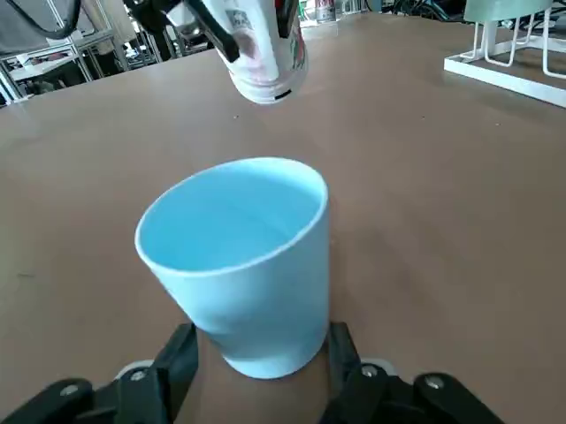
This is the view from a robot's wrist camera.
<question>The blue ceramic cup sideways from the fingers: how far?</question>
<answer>0.7 inches to the left.</answer>
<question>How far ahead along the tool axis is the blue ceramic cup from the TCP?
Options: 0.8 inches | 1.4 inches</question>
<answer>0.8 inches</answer>
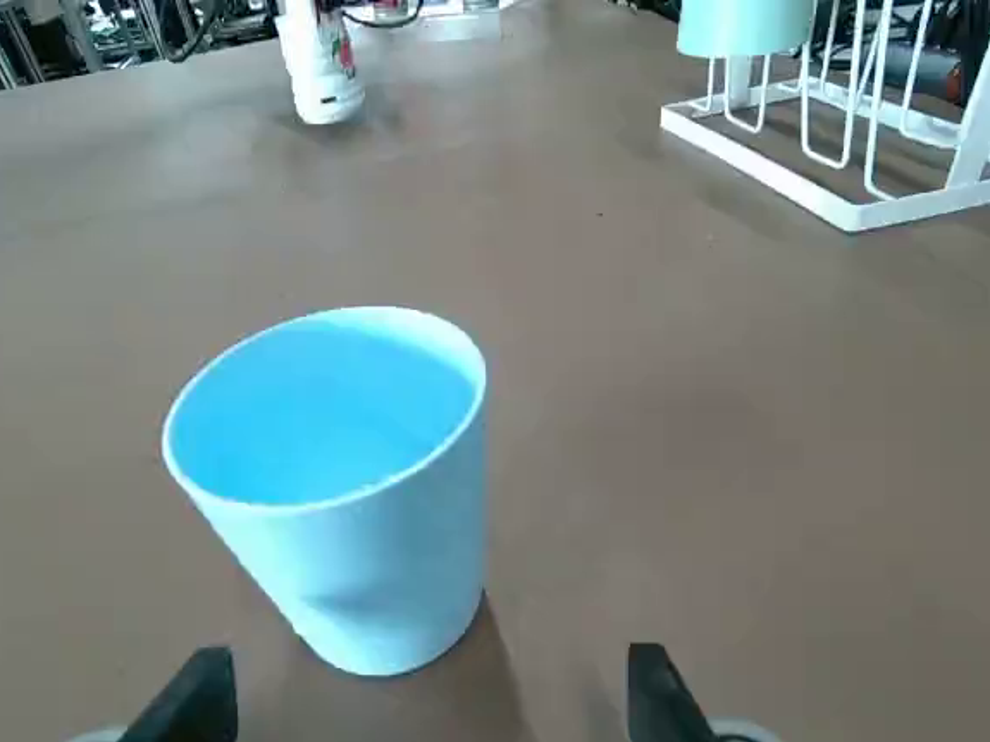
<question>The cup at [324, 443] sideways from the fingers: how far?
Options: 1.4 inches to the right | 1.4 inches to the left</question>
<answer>1.4 inches to the left</answer>
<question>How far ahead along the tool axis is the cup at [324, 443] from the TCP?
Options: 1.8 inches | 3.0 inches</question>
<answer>1.8 inches</answer>
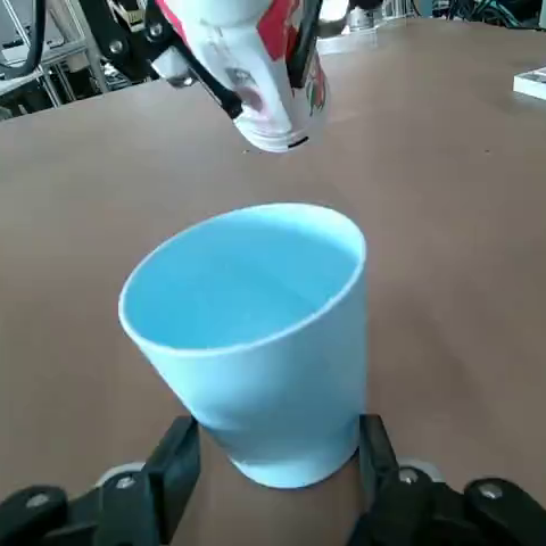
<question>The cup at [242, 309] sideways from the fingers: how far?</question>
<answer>0.7 inches to the left.</answer>
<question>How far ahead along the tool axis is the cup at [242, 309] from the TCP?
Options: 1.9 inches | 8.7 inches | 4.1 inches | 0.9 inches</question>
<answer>0.9 inches</answer>
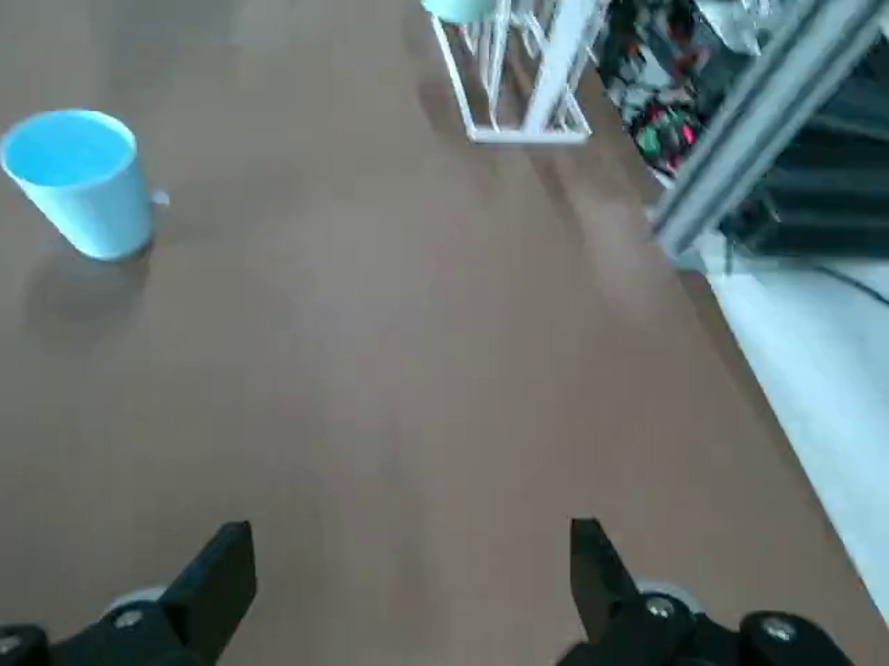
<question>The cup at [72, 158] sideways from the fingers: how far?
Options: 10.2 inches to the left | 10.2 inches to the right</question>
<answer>10.2 inches to the left</answer>
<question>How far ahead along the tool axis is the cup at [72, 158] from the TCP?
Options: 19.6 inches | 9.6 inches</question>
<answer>9.6 inches</answer>
